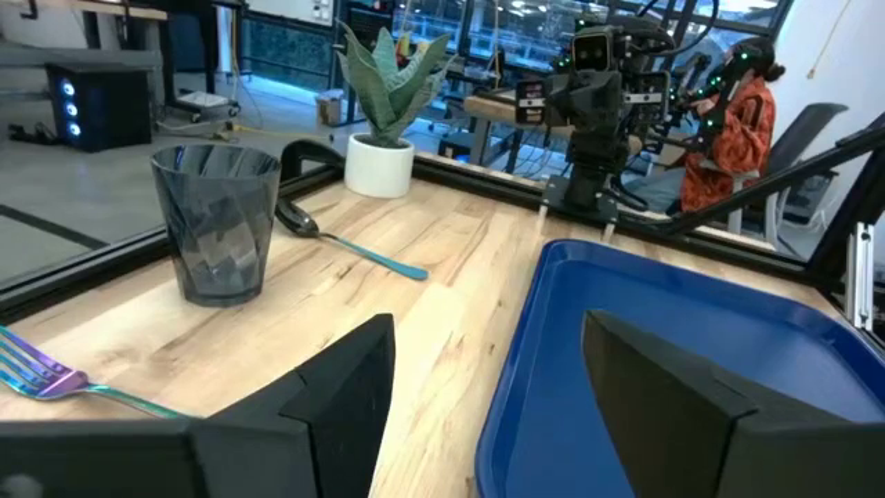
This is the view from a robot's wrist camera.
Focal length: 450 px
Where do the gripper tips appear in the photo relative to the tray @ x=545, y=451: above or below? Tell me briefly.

In the photo, the gripper tips are above the tray @ x=545, y=451.

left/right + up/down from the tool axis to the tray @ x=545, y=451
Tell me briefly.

0.054 metres right and 0.165 metres down.

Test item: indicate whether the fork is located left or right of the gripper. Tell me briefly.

Confirmed: left.

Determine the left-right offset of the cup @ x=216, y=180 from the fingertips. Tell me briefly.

About 0.174 metres left.

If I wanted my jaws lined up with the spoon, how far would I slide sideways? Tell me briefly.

About 0.184 metres left, I think.

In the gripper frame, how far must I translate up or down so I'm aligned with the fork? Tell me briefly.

Roughly 0.107 metres down.

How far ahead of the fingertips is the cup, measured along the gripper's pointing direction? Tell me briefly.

Looks like 0.218 metres.

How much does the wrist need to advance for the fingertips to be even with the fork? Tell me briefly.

0.126 metres more.

